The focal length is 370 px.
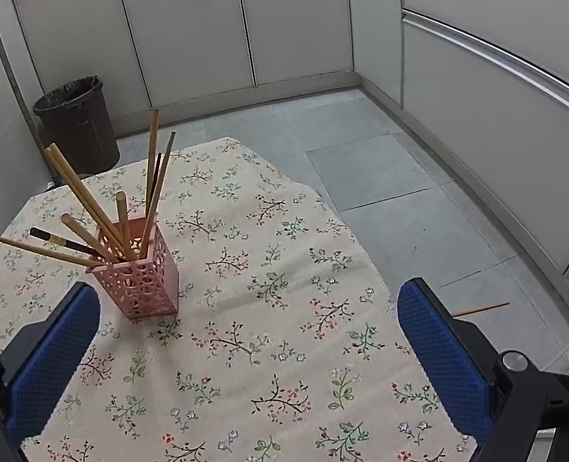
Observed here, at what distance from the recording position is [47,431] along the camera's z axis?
30.1 cm

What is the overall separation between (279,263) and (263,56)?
3.442 ft

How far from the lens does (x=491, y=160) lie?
73.7 centimetres

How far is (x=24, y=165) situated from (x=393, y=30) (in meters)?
1.22

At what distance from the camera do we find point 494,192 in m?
0.76

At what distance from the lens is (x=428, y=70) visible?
2.857ft

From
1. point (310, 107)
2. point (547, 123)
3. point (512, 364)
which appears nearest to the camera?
point (512, 364)

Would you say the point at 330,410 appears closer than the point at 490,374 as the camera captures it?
No

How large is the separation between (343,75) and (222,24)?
1.737 feet

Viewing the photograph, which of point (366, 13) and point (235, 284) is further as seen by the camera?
point (366, 13)

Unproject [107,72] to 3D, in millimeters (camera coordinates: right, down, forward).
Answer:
(-635, -560, 1133)

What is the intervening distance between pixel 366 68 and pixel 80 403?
1.33m

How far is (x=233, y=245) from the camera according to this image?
49.7 cm

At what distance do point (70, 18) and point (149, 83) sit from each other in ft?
1.28

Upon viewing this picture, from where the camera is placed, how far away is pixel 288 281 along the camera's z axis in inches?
17.18

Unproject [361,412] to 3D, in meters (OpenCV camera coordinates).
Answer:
(0.075, 0.173, 0.316)

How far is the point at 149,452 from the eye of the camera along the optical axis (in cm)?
29.6

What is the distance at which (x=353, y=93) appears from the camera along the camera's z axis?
4.603ft

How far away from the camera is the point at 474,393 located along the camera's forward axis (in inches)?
2.82

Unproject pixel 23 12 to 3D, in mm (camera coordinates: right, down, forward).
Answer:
(-906, -740, 878)

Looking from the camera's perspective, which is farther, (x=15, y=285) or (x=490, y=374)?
(x=15, y=285)

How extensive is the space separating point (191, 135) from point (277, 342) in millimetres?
1063

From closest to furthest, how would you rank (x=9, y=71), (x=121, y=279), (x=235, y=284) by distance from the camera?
(x=121, y=279) → (x=235, y=284) → (x=9, y=71)
